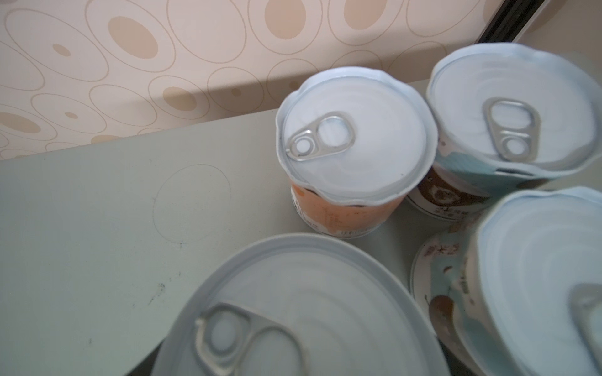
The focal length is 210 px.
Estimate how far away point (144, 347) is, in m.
0.125
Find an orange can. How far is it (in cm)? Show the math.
Position in the image: (355, 146)
Edge pixels: (290, 94), (405, 196)
Size in the image = √((405 - 290)² + (196 - 94)²) = 154 px
Real size ≈ 7.3 cm
Distance = focal length × real size / size in the image = 210 × 7.3 / 154 = 10.0 cm
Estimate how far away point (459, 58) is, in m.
0.113
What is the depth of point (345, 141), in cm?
9.8
